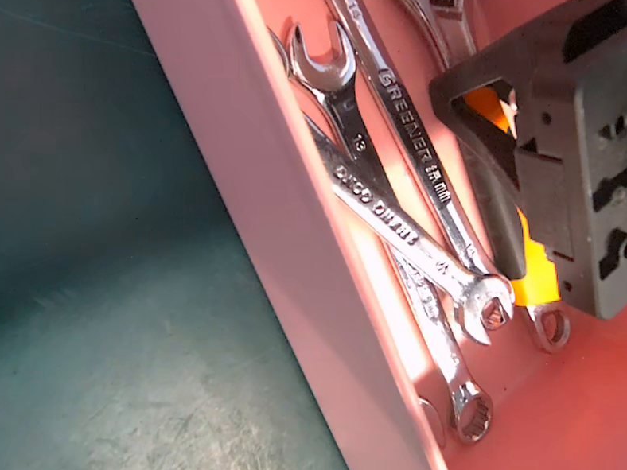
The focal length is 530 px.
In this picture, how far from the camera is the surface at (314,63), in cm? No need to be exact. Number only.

18

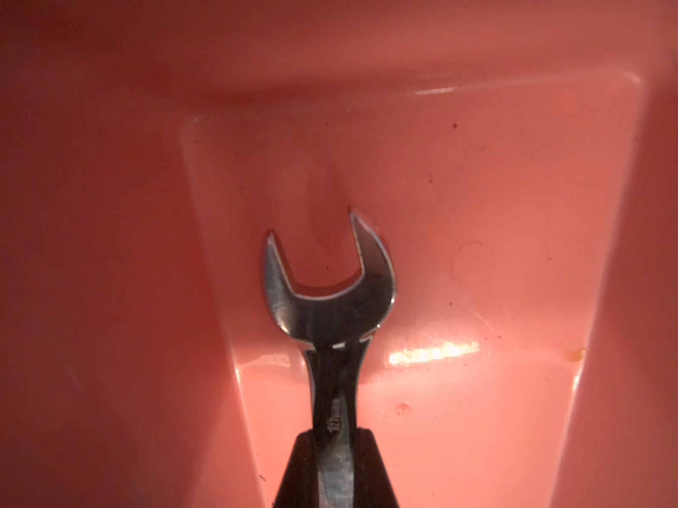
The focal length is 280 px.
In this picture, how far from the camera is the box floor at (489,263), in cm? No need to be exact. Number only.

9

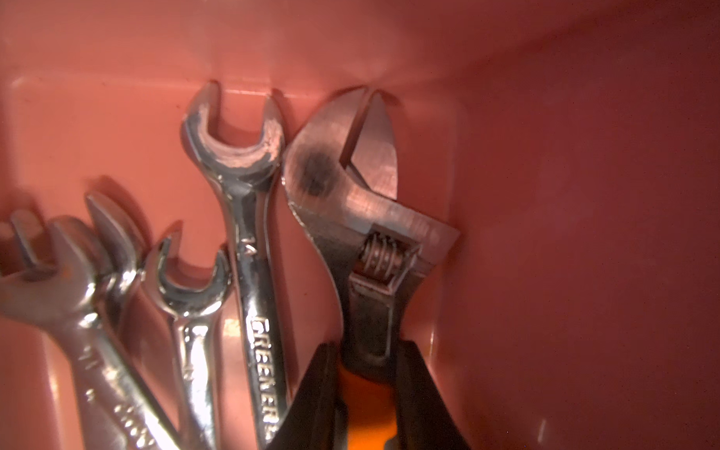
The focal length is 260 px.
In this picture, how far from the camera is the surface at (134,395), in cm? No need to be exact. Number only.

8

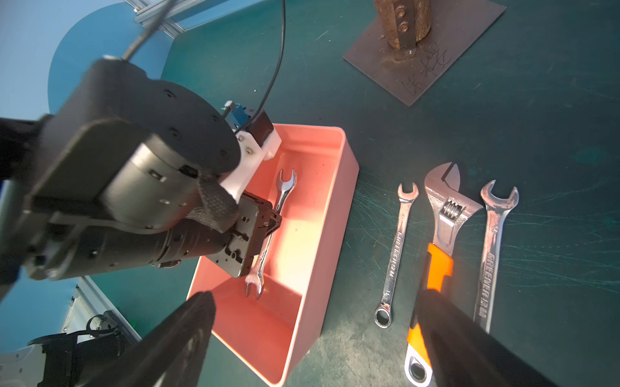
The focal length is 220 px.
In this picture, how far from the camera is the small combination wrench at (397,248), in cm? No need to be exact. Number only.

25

